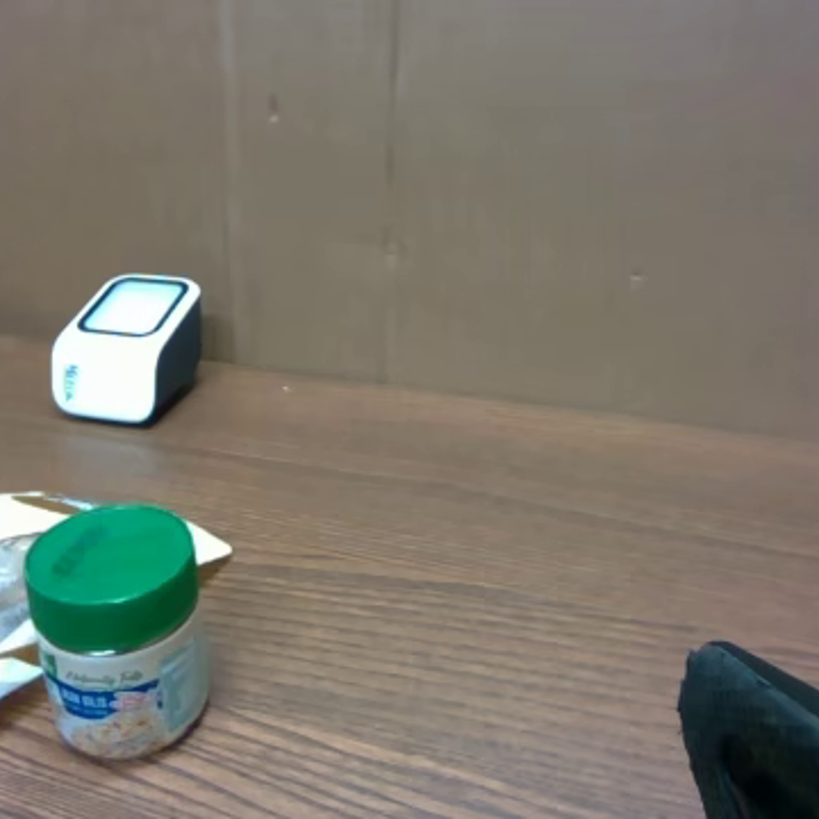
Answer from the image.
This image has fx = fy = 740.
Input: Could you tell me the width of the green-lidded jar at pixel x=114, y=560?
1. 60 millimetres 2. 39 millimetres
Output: 1
